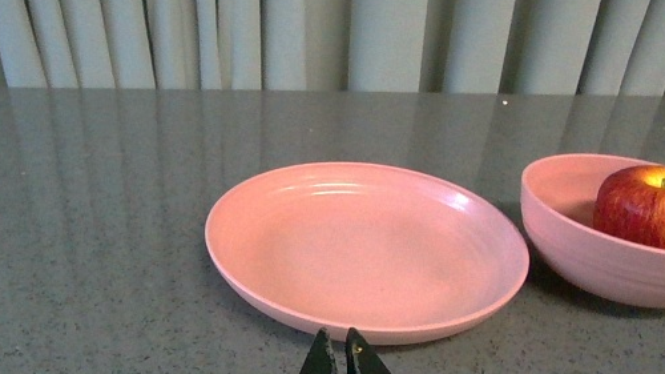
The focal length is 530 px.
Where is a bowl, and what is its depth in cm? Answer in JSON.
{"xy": [623, 270], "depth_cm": 27.5}
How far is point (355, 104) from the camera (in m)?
0.677
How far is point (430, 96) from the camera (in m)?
0.715
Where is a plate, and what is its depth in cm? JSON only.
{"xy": [393, 253], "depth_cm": 35.2}
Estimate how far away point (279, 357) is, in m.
0.273
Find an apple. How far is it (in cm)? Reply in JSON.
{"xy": [649, 204], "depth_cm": 29.8}
